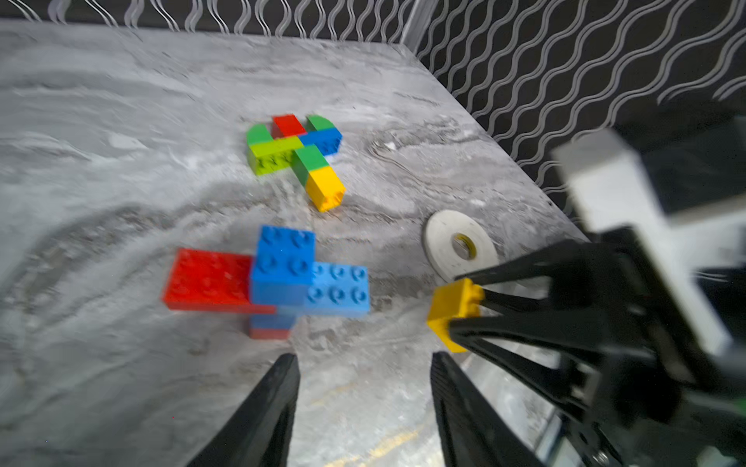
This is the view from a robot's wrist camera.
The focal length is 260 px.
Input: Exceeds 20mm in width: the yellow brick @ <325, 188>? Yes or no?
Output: Yes.
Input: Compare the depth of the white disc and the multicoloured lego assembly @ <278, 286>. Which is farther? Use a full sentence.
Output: Given the white disc and the multicoloured lego assembly @ <278, 286>, the farther one from the lens is the white disc.
